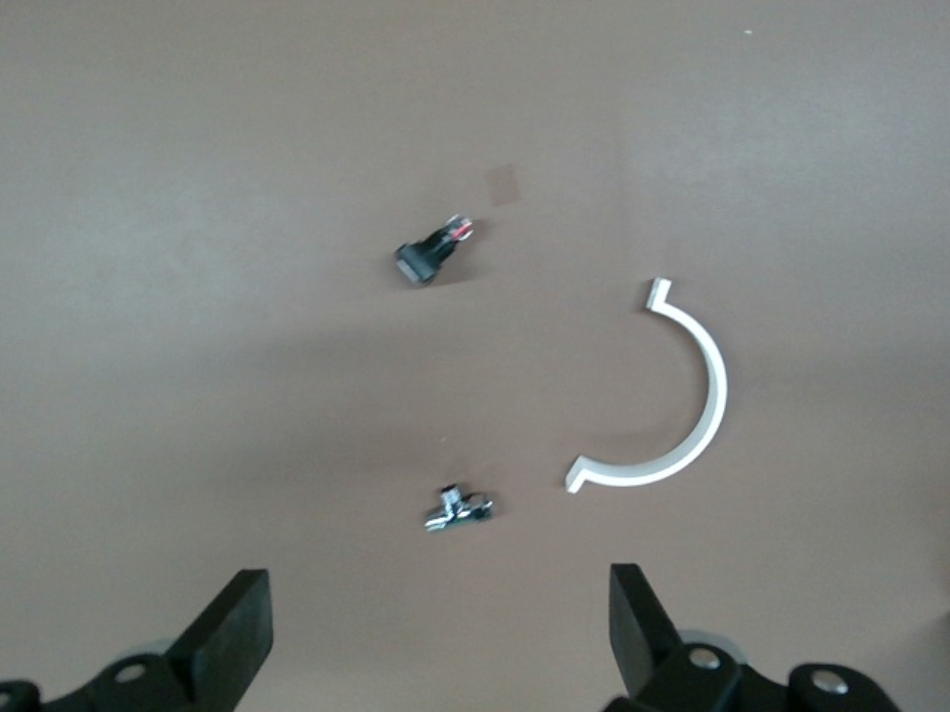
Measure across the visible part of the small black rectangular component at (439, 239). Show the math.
Actual size ≈ 6.6 cm
Edges: (404, 275), (462, 217)
Size in the image = sqrt((462 - 404)^2 + (275 - 217)^2) = 82 px
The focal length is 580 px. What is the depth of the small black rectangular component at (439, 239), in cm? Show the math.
Distance from the camera = focal length * actual size / size in the image = 580 * 6.6 / 82 = 46.7 cm
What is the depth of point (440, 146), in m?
0.46
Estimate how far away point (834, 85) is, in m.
0.43
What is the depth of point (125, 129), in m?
0.48
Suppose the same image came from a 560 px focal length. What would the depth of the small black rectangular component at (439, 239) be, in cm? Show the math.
Distance from the camera = focal length * actual size / size in the image = 560 * 6.6 / 82 = 45.1 cm
